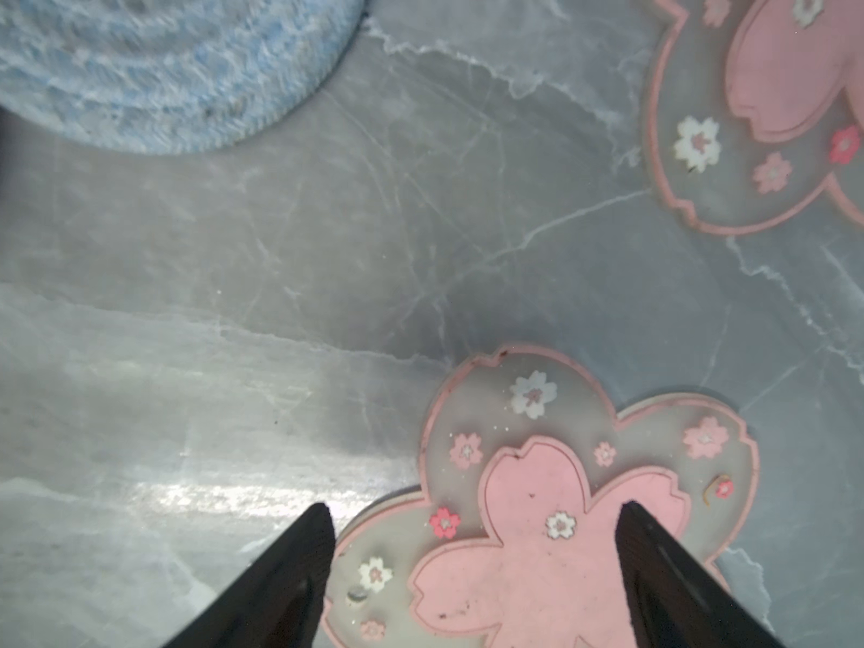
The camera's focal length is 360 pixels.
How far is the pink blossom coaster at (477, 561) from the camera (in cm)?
12.9
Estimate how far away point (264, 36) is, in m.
0.09
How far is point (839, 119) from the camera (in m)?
0.11
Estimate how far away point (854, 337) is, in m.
0.13
